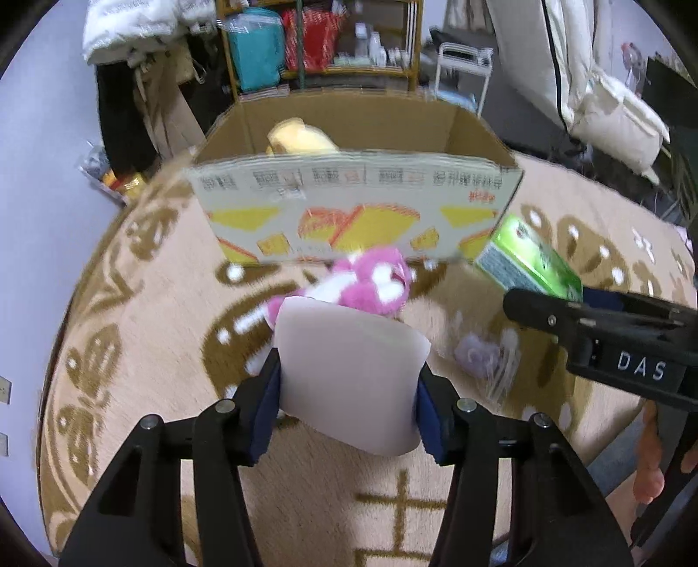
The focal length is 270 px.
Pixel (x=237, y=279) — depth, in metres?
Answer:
0.233 metres from the camera.
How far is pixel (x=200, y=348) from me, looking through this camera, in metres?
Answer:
The depth is 0.200 metres.
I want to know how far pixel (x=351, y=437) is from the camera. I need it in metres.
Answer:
Approximately 0.088 metres.
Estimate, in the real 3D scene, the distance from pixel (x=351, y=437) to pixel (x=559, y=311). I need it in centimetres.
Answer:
Around 10.5 centimetres.
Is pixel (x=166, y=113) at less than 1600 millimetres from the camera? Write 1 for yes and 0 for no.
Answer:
1
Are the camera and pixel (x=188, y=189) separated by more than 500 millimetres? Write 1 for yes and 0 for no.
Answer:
0
